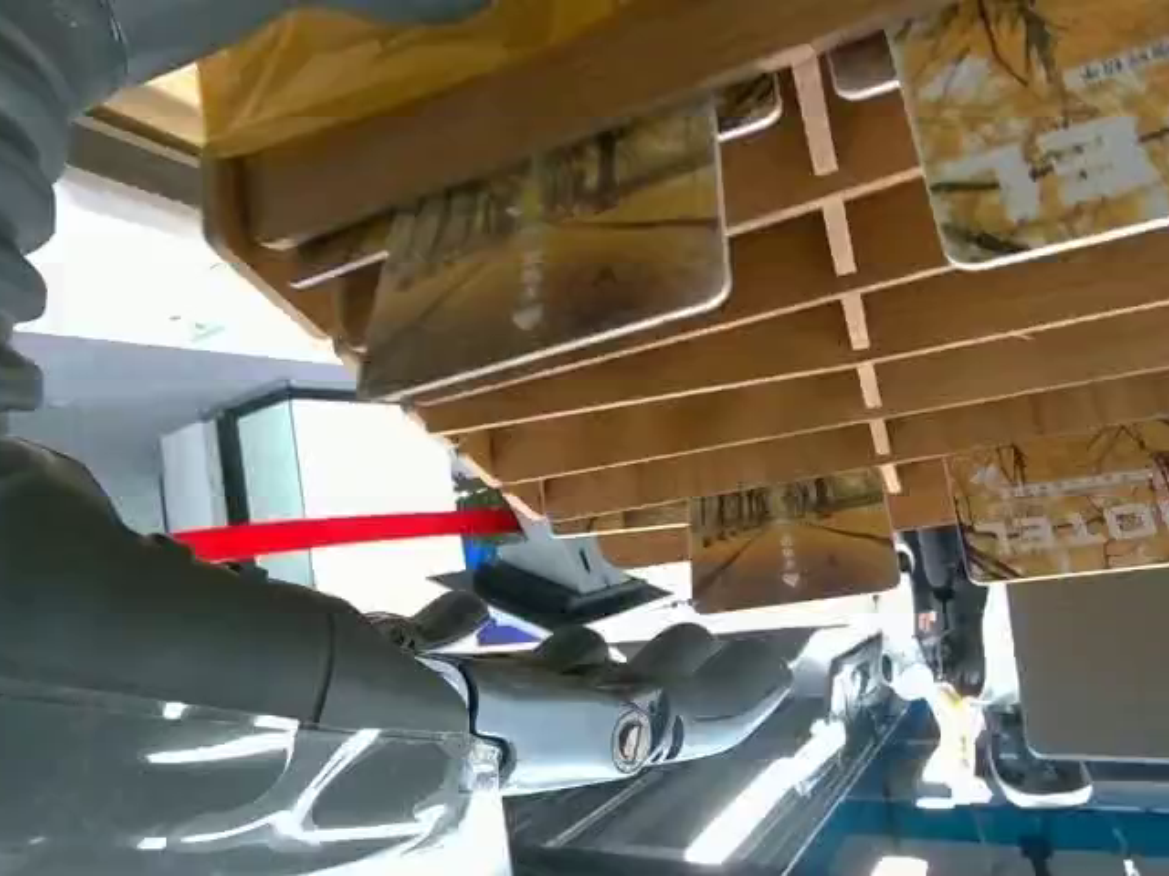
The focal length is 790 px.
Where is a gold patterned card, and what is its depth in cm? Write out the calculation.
Position in the image: (1089, 502)
Endpoints: (1082, 433), (1104, 572)
Span in the image = sqrt((1104 - 1082)^2 + (572 - 433)^2) = 141 px
Real span ≈ 3.3 cm
Depth = focal length * real span / span in the image = 790 * 3.3 / 141 = 18.5 cm
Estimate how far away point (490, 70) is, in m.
0.127
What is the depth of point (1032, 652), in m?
0.297
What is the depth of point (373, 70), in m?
0.133
